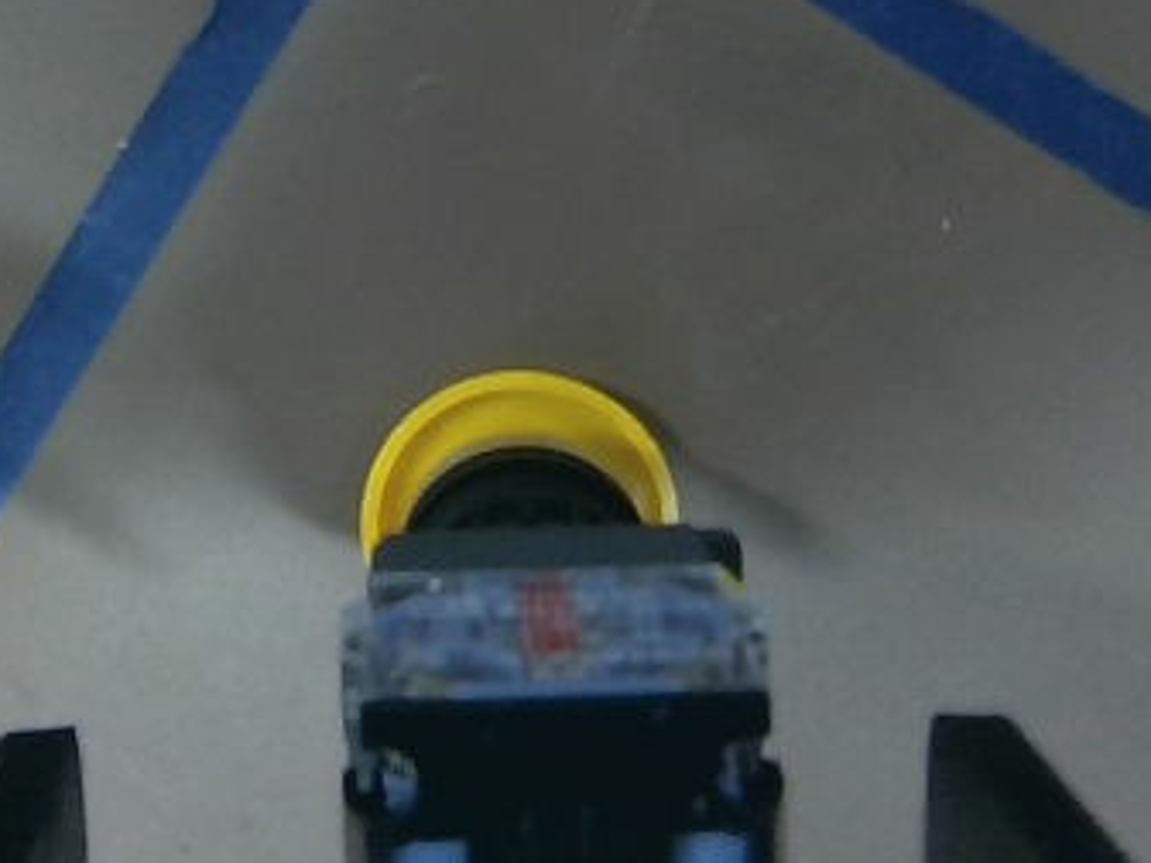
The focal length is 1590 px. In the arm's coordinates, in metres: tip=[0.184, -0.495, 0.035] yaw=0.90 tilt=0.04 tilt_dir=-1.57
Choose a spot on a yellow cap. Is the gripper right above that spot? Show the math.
Yellow cap: pixel (505, 405)
Spot straight below the gripper: (496, 774)
Offset right in the image: about 0.002 m
Offset up in the image: about 0.027 m
Image right, in the arm's axes = (cos(yaw), sin(yaw)) = (cos(0.90), sin(0.90)) = (0.622, 0.783)
Image up, in the arm's axes = (-sin(yaw), cos(yaw)) = (-0.783, 0.622)
Move = offset right * image right + offset up * image up = 0.002 * (0.622, 0.783) + 0.027 * (-0.783, 0.622) = (-0.020, 0.018) m
Target = tip + move = (0.184, -0.495) + (-0.020, 0.018) = (0.164, -0.477) m
Distance to move = sqrt((-0.020)^2 + 0.018^2) = 0.027 m
Lined up (within 0.02 m)? 0.027 >= 0.02, so no
